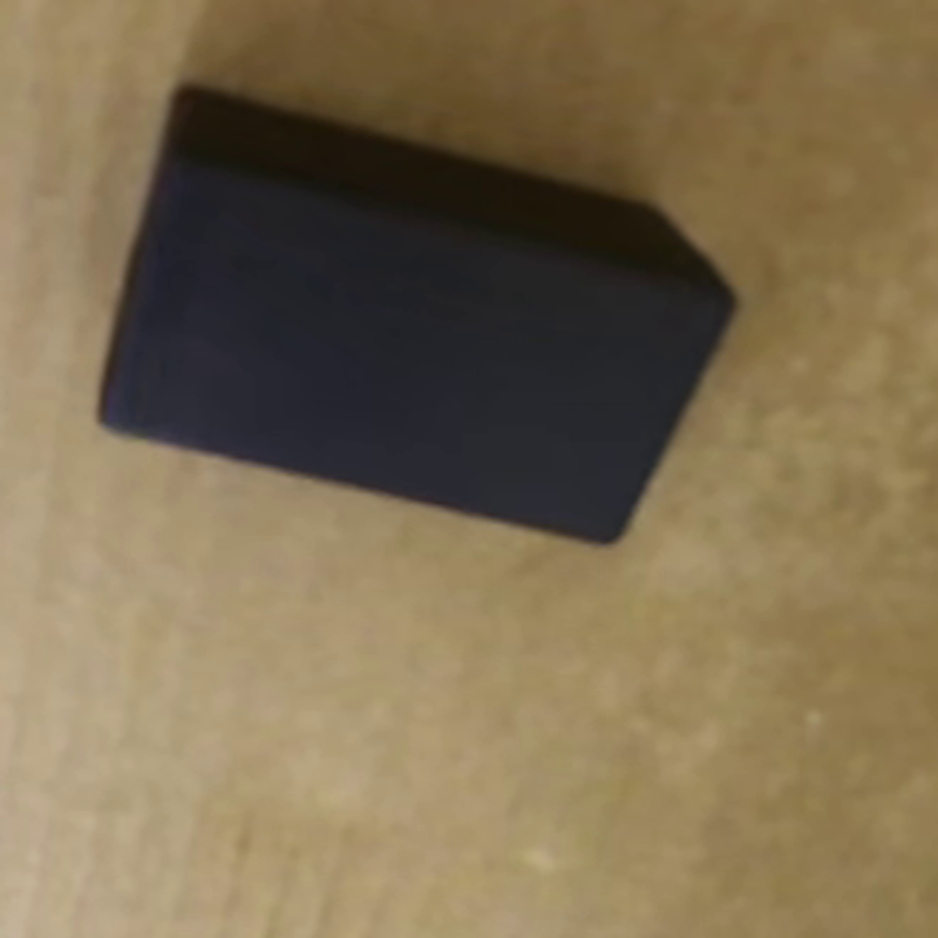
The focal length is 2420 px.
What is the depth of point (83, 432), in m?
0.165
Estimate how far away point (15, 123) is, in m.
0.149
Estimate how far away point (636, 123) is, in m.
0.150
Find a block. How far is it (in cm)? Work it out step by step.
Pixel: (415, 318)
Opposite edges: (131, 252), (690, 399)
Span in the image = √((690 - 131)² + (399 - 252)²) = 578 px
True span ≈ 3.4 cm
Distance = focal length × true span / span in the image = 2420 × 3.4 / 578 = 14.2 cm
